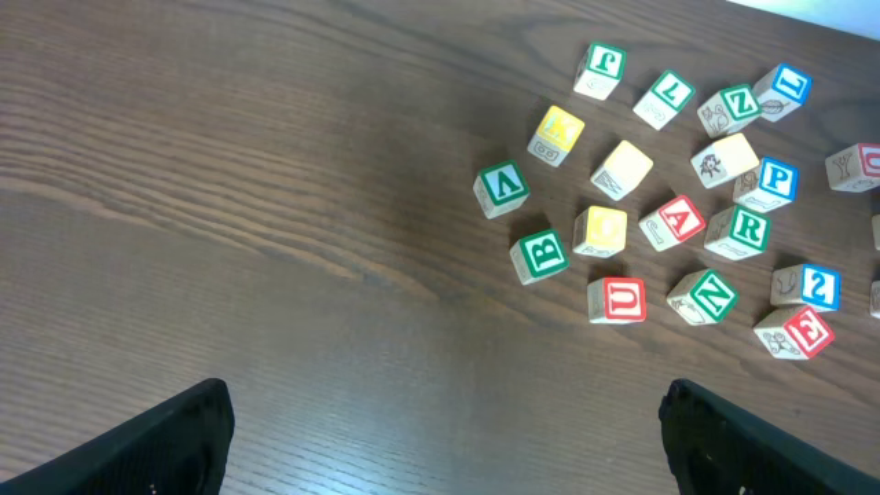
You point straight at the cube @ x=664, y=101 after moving 7.1 inches to the right and 0.8 inches up.
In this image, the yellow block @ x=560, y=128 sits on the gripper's right.
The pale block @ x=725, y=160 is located 14.0 inches from the end effector's fingertips.
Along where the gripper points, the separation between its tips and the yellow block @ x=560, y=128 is 11.1 inches.
